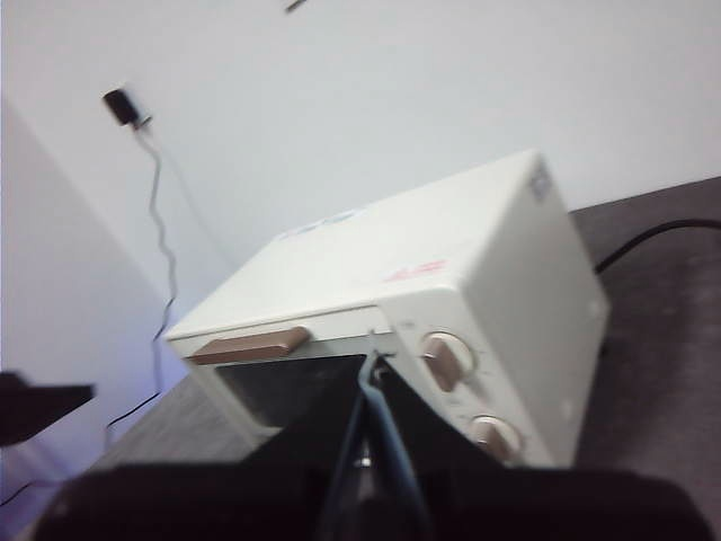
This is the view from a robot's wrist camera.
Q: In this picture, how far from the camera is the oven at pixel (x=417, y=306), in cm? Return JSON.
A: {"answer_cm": 32.1}
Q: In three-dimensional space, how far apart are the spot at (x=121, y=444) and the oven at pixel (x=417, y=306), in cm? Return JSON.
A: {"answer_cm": 79.0}
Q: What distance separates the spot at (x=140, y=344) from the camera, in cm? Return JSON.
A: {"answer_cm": 114.9}
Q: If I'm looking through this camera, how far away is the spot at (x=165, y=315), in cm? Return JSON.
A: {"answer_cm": 119.7}
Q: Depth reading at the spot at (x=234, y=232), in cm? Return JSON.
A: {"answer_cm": 104.8}
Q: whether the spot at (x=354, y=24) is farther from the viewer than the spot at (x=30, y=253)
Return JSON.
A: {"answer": false}
